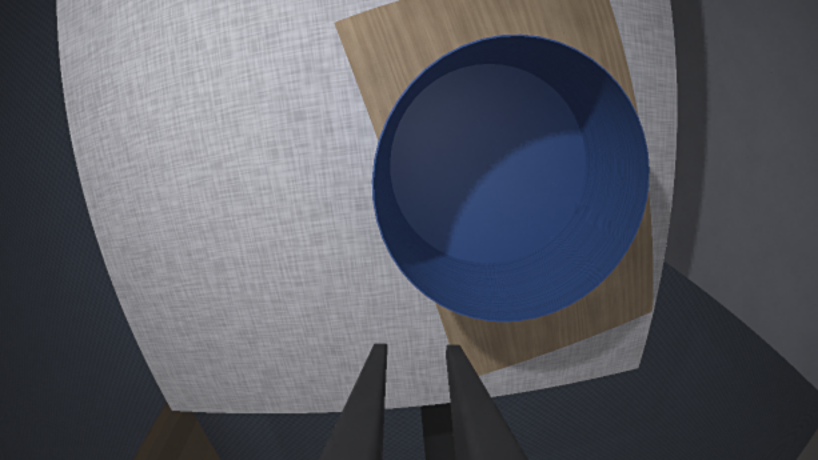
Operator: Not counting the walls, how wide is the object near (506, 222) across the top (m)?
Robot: 0.21m
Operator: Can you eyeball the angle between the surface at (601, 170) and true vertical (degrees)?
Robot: 11°
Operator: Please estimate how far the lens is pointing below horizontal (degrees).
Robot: 71°
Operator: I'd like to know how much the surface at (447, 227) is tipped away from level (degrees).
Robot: 0°
